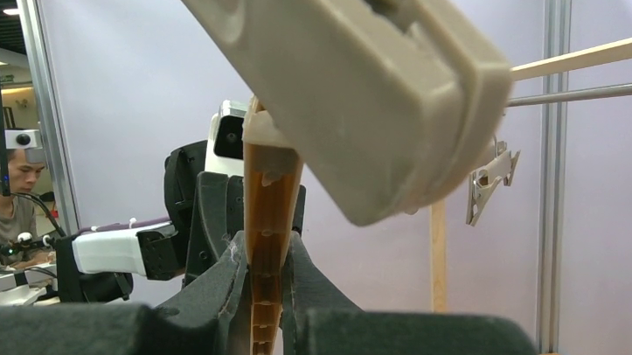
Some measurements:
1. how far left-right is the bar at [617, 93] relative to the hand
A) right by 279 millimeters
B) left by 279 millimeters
A) right by 279 millimeters
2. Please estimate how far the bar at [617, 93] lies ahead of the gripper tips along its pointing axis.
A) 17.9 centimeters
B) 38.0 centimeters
A) 17.9 centimeters
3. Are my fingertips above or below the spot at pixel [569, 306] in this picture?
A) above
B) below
A) above
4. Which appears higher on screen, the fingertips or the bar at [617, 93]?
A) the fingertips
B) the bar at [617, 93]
B) the bar at [617, 93]
